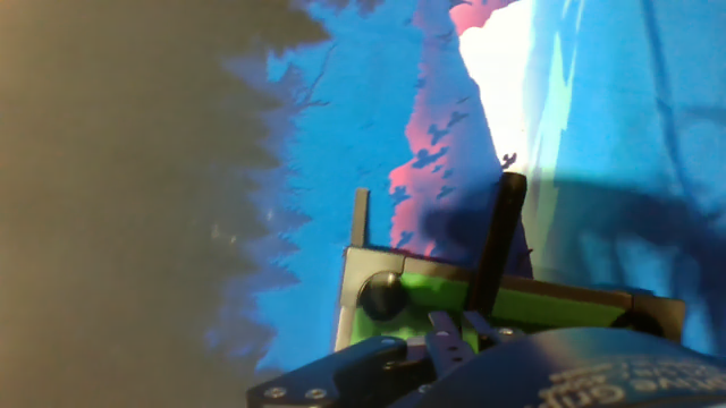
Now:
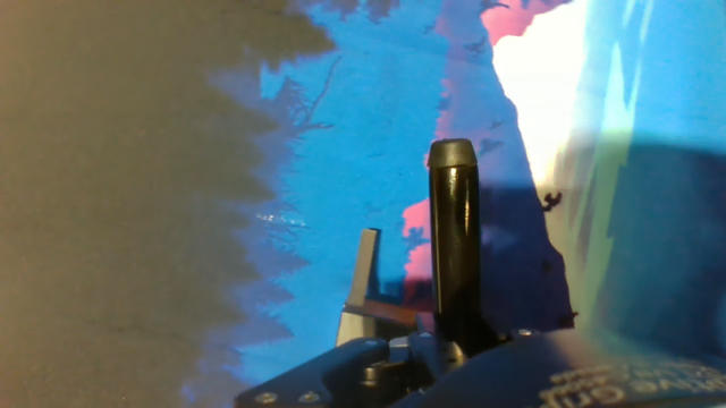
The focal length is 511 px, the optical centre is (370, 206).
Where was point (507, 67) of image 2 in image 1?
[471, 53]
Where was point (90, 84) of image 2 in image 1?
[117, 70]
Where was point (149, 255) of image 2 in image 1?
[175, 216]
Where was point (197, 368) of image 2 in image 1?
[221, 310]
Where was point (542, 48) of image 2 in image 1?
[498, 36]
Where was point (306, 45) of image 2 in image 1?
[304, 36]
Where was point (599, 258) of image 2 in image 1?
[548, 207]
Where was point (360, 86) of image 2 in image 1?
[350, 70]
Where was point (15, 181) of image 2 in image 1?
[52, 156]
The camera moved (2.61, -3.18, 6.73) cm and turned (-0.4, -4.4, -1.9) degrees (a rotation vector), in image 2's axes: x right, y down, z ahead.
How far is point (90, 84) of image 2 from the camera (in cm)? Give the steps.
Same point in image 1: (117, 70)
Lens distortion: small
Without the rotation = (117, 70) rotated by (0.4, 4.4, 1.9) degrees = (168, 63)
Parallax in x = 168 - 90 = 78 px
Pixels from centre = 168 - 370 = -202 px
Depth = (focal length * move right - pixels from centre * move ahead) / parallax = (511 * 2.61 - (-202) * 6.73) / 78 = (1333.71 - (-1359.46)) / 78 = 2693.17 / 78 = 34.5 cm
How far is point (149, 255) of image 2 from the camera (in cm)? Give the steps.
Same point in image 1: (175, 216)
Lens distortion: small
Without the rotation = (175, 216) rotated by (0.4, 4.4, 1.9) degrees = (219, 207)
Parallax in x = 219 - 149 = 70 px
Pixels from centre = 219 - 370 = -151 px
Depth = (focal length * move right - pixels from centre * move ahead) / parallax = (511 * 2.61 - (-151) * 6.73) / 70 = (1333.71 - (-1016.23)) / 70 = 2349.94 / 70 = 33.6 cm
